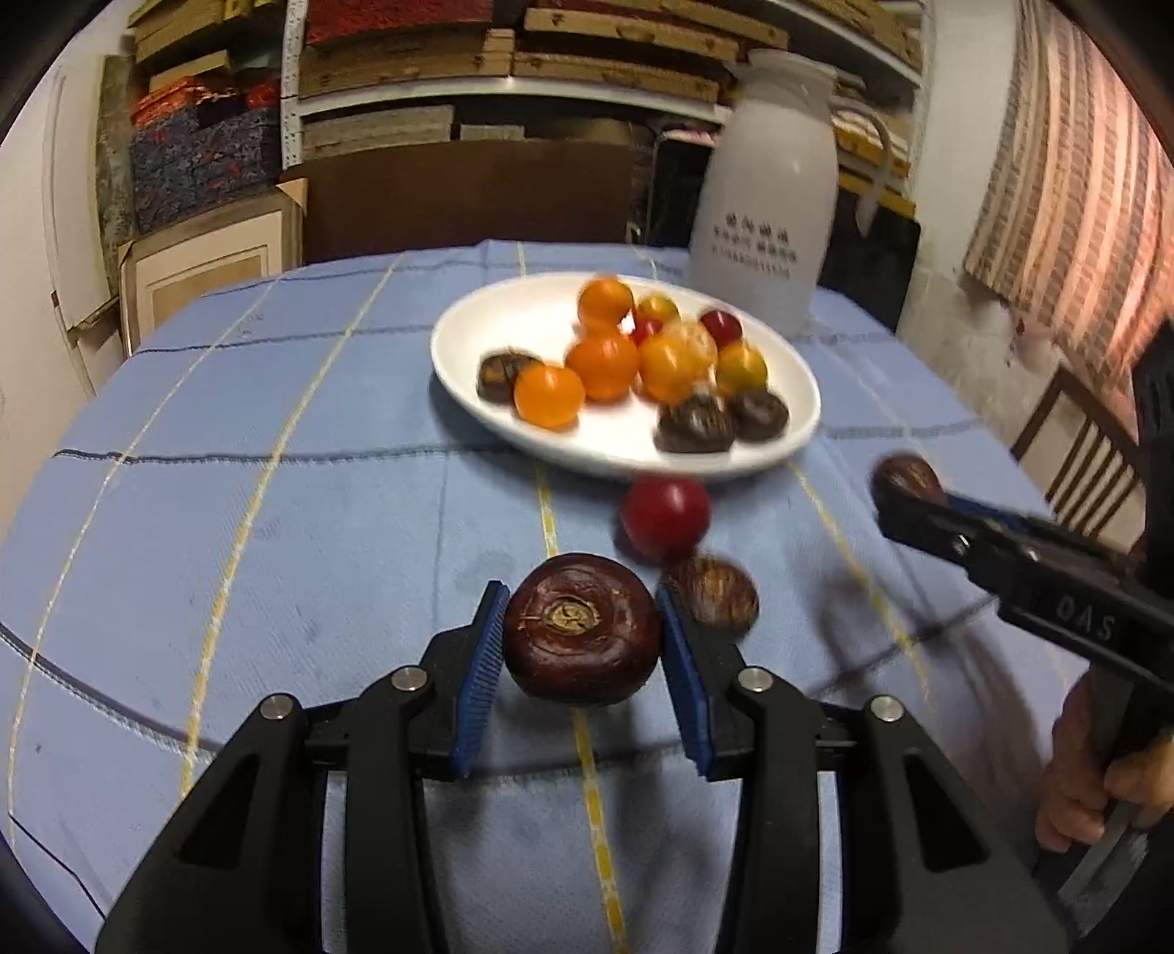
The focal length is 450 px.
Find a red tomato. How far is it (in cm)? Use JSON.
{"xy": [666, 511], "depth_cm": 17.8}
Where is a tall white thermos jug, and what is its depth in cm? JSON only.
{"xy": [772, 180], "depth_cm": 30.8}
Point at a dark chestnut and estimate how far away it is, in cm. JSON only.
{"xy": [580, 637], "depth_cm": 10.5}
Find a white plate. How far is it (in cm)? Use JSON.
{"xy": [527, 312], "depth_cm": 34.3}
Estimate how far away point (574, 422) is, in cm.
25.4
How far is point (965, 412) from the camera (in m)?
0.343
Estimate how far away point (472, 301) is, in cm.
30.8
